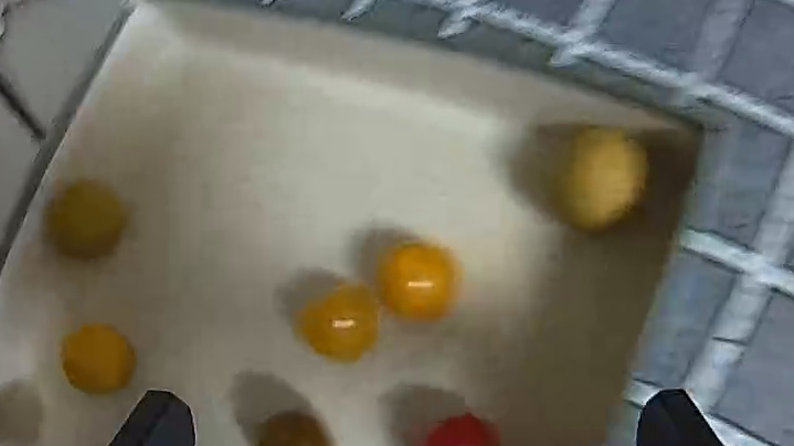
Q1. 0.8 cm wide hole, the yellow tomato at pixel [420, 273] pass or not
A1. no

